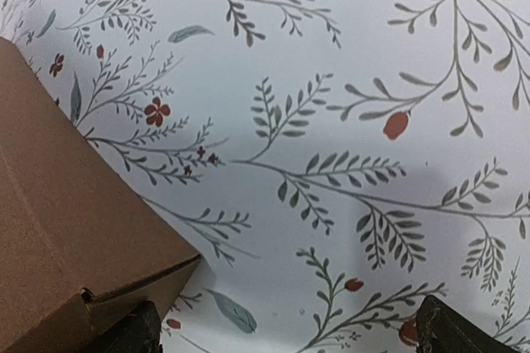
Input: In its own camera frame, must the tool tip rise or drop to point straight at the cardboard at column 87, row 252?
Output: Up.
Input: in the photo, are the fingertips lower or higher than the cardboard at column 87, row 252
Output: Lower.
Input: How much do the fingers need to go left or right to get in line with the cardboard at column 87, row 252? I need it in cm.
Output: 5.8cm to the left.
